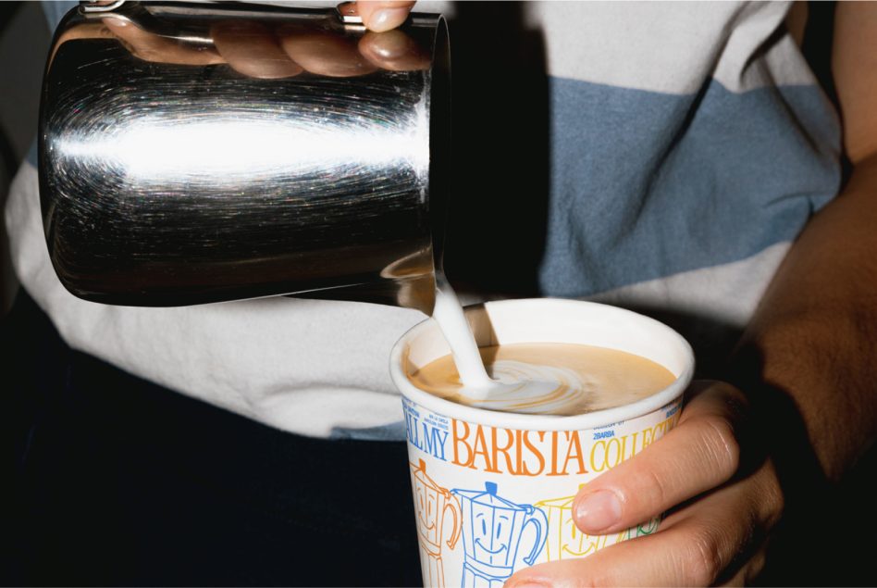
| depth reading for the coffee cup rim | 15 inches |
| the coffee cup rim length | 4 inches |
